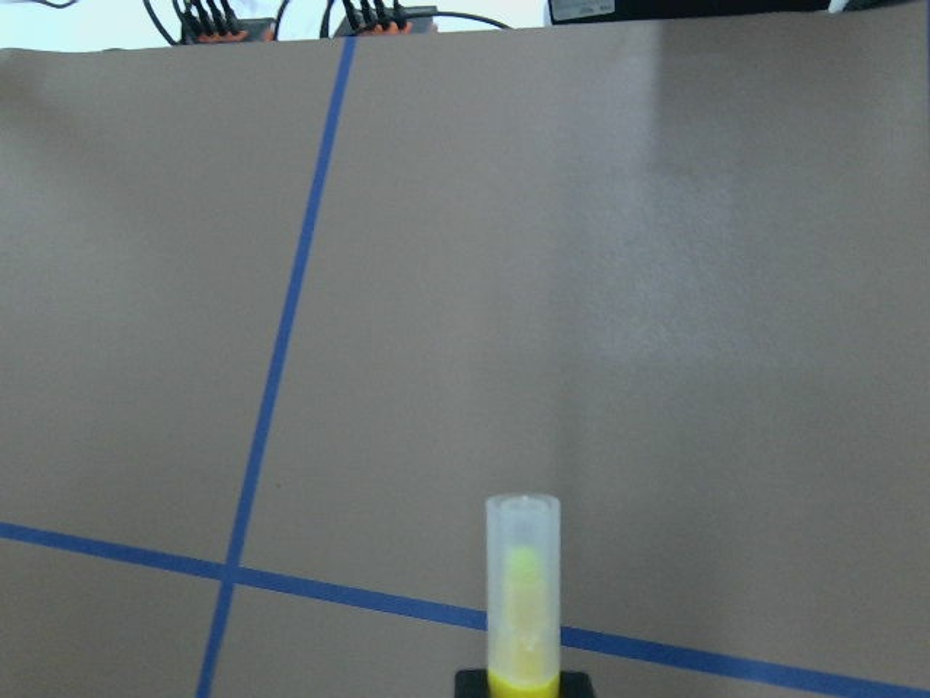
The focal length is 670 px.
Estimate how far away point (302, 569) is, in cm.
41.0
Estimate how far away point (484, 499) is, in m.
0.398
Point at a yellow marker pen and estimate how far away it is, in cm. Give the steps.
Location: (520, 519)
Opposite edges: (488, 596), (558, 596)
Apparent span = 558 − 488 = 70 px
Real span ≈ 1.6 cm
Depth = focal length × real span ÷ apparent span = 670 × 1.6 ÷ 70 = 15.3 cm
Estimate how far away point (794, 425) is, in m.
0.371
